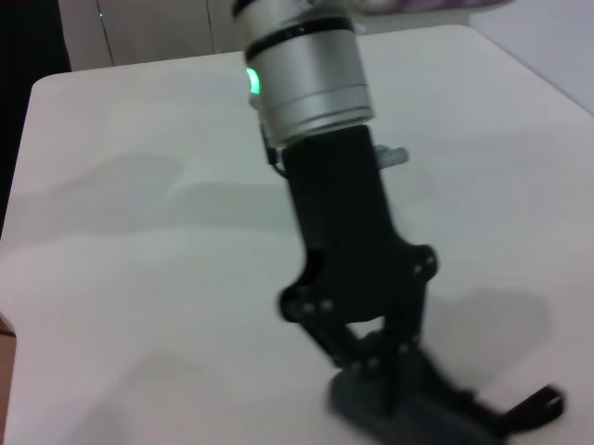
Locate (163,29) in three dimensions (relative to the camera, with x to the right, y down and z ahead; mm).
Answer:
(-449, -628, 1825)

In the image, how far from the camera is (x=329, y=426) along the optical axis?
1.092ft

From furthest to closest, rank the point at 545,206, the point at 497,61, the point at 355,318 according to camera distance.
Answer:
1. the point at 497,61
2. the point at 545,206
3. the point at 355,318

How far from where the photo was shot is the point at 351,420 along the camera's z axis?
32.3cm

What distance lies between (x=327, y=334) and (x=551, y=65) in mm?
522

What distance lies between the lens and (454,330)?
1.270ft

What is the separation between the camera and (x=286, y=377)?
14.09 inches

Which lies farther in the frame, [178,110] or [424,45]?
[424,45]

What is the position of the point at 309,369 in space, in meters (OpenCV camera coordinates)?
(0.004, 0.094, 0.362)

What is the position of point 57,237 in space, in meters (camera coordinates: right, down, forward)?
(-0.198, 0.011, 0.457)

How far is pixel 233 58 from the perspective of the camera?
2.334ft

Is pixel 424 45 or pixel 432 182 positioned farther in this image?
pixel 424 45

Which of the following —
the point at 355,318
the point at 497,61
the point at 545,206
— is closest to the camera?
the point at 355,318

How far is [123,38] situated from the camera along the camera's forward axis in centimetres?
183.5

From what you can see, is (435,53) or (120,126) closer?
(120,126)

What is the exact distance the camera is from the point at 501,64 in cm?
69.4

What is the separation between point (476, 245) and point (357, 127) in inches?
9.18

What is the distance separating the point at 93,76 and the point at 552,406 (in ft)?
1.94

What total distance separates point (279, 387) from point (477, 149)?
1.076 feet

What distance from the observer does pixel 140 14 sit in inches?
70.34

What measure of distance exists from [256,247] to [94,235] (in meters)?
0.13

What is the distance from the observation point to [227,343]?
0.38 m

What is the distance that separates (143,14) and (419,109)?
1.44 metres
